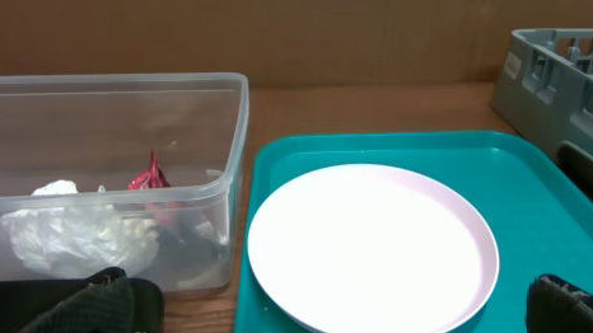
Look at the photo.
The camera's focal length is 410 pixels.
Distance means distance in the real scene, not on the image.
The Euclidean distance from the spot at column 561, row 32 to the spot at column 309, row 47 measures 33.9 cm.
In this image, the depth of the spot at column 344, row 262 is roughly 31.2 cm.
The camera sees the spot at column 561, row 32 at a depth of 50.9 cm.
The vector from the spot at column 15, row 226 to the spot at column 50, row 0 has a length of 40.5 cm.
The segment joining the spot at column 344, row 262 and the spot at column 517, row 278 has a length of 12.9 cm.
By my estimate, the spot at column 50, row 0 is 53.4 cm from the camera.
